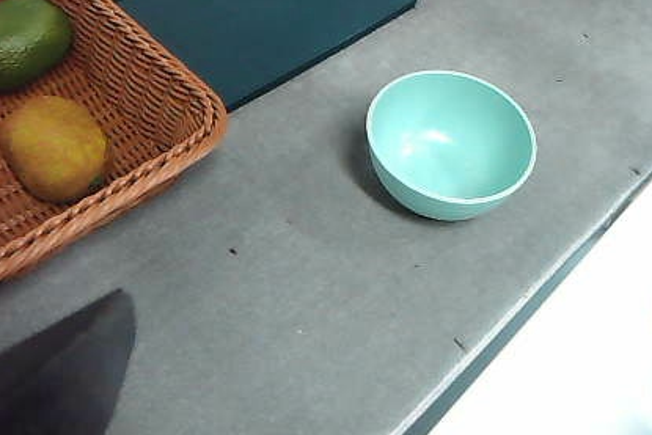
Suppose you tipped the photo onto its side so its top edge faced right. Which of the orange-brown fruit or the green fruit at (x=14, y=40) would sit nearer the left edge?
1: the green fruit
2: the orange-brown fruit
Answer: 2
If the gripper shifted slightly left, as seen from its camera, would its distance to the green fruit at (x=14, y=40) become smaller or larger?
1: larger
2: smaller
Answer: 2
